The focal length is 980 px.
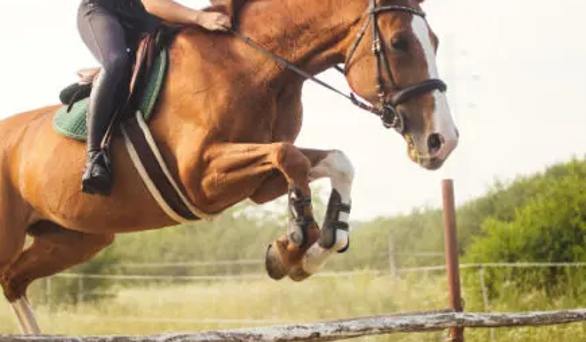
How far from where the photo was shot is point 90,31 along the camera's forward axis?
4.09 m

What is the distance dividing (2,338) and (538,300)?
1095 cm

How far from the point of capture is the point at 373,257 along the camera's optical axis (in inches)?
948

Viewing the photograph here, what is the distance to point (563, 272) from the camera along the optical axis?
13.4m

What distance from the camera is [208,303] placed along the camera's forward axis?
1567cm

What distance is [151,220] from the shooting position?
4009 millimetres

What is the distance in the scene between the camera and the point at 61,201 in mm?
4043

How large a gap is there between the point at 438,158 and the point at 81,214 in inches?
58.3

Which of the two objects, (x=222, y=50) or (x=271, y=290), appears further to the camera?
(x=271, y=290)

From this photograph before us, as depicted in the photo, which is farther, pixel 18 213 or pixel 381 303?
pixel 381 303

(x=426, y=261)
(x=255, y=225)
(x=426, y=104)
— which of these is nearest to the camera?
(x=426, y=104)

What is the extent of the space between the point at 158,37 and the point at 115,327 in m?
10.7

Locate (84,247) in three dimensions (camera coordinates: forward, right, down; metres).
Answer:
(4.59, -1.00, 0.36)

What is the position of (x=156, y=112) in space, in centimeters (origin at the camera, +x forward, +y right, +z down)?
(389, -55, -24)

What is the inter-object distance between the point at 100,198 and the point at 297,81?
93 cm

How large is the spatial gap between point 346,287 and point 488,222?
2.31 m

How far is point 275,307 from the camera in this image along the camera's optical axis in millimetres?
14792

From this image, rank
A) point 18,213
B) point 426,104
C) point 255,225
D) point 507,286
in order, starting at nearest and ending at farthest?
point 426,104 < point 18,213 < point 507,286 < point 255,225

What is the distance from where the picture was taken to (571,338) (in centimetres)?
1186

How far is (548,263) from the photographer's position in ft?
41.3

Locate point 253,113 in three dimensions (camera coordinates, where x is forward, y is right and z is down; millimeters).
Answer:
(3802, -154, -222)

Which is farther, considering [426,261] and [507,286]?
[426,261]

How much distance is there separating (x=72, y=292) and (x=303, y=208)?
14.6 meters
